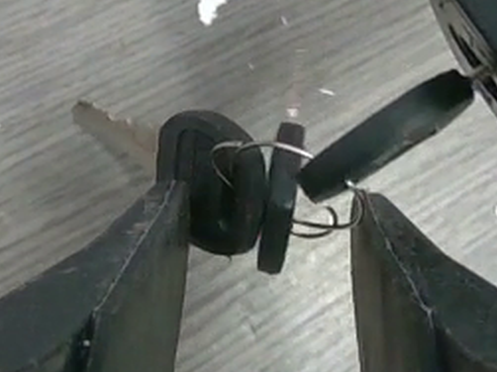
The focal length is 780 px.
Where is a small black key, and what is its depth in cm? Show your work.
Position in the image: (226, 183)
Edge pixels: (211, 111), (211, 252)
Apparent span = 252 - 111 = 141 px
Actual span ~ 2.8 cm
Depth = focal length * actual span / apparent span = 780 * 2.8 / 141 = 15.5 cm
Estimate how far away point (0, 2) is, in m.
0.18
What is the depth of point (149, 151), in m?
0.18
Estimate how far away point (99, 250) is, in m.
0.11
